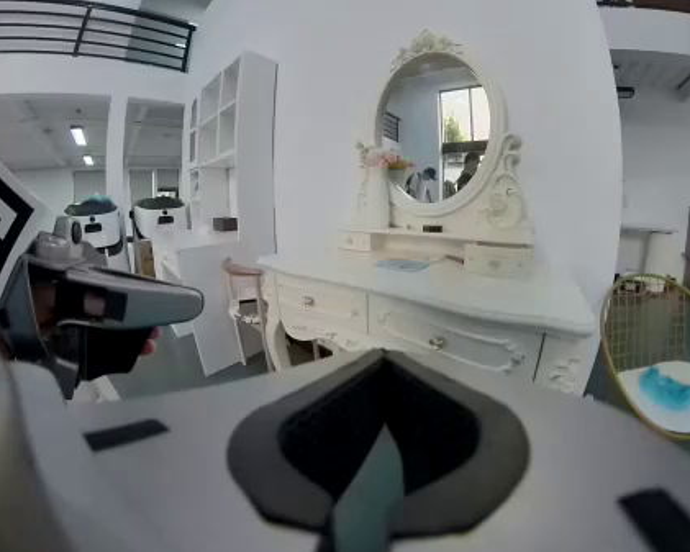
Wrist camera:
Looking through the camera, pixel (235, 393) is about 7.7 centimetres away.
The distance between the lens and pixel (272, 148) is 137.2 centimetres.
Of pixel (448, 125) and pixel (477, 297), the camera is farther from pixel (448, 125).
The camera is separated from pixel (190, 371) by 148.4 centimetres.
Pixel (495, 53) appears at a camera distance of 50.9 centimetres.
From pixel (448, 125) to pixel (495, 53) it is 30.8 centimetres.
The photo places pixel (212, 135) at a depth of 160.4 centimetres.
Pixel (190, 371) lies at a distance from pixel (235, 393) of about 178.8 centimetres.
